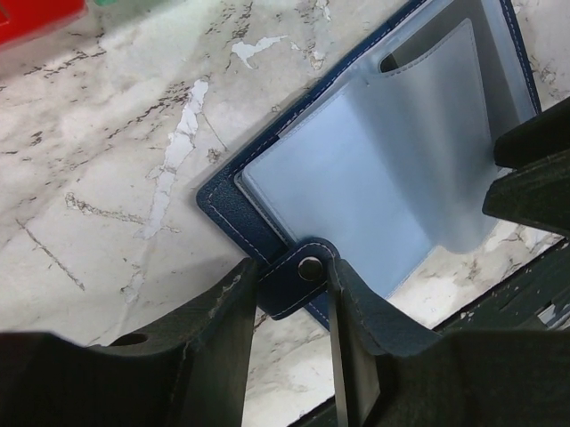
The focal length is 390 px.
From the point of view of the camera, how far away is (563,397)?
0.095ft

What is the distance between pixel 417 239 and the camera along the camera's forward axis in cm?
18.3

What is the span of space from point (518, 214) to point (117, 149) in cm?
14.5

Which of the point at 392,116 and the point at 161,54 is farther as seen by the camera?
the point at 392,116

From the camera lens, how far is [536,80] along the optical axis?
0.19 m

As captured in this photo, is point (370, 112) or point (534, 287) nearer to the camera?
point (370, 112)

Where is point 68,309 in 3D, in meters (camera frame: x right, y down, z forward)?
(-0.077, 0.034, 0.143)

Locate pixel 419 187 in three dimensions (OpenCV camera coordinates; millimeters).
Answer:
(61, -12, 171)

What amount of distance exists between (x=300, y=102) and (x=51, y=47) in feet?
0.26

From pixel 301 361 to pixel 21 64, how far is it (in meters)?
0.16

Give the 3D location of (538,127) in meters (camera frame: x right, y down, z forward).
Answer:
(0.103, -0.035, 0.148)

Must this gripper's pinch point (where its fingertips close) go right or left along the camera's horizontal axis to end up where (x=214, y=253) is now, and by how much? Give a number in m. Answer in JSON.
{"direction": "left", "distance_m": 0.032}

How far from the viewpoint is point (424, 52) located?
0.497ft

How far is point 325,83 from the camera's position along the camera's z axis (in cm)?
14.8

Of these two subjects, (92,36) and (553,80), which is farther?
(553,80)

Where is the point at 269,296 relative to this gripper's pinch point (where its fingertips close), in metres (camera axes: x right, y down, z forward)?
(-0.010, 0.013, 0.009)

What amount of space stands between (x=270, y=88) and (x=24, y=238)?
0.320ft

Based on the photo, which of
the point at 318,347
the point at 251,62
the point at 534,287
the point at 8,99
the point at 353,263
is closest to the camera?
the point at 8,99

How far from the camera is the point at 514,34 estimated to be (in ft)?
0.54

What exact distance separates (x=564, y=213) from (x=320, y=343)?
122 millimetres

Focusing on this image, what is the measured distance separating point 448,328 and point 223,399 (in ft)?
0.61

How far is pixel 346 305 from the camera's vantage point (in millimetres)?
95

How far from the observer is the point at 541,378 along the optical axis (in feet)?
0.10

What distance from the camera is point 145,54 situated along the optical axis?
0.13 m

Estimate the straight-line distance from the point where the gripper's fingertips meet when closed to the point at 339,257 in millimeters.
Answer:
20

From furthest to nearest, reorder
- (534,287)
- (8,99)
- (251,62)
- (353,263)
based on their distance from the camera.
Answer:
(534,287) > (353,263) > (251,62) > (8,99)

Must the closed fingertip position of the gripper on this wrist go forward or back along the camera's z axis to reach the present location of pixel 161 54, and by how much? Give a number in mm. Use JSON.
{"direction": "back", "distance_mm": 20}
